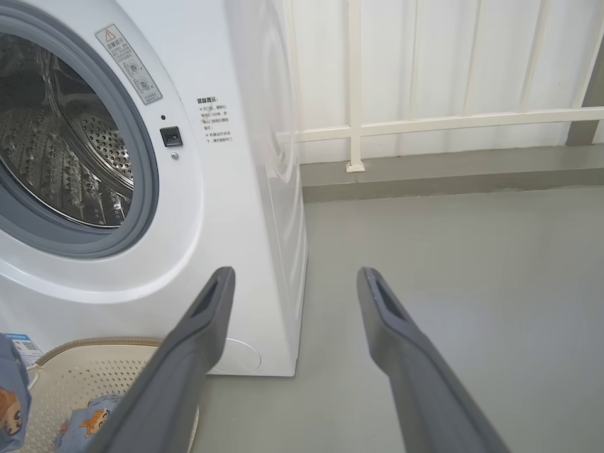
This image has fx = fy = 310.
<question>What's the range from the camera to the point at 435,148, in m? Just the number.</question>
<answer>1.287</answer>
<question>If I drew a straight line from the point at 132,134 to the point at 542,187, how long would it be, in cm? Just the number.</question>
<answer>127.1</answer>
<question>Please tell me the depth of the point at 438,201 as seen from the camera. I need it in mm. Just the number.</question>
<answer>1109</answer>
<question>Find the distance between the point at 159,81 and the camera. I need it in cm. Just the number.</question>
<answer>31.0</answer>
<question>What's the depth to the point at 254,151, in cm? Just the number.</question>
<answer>34.0</answer>
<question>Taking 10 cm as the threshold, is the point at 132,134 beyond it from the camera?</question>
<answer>Yes.</answer>
